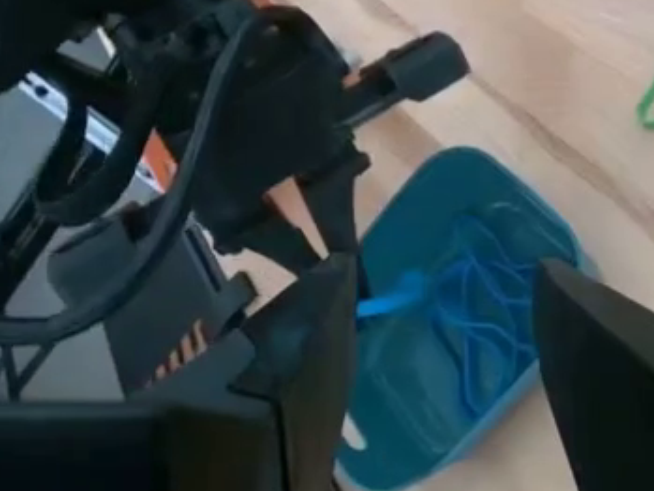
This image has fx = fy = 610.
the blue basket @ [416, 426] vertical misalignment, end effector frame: down: 185 mm
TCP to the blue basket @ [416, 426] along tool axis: 161 mm
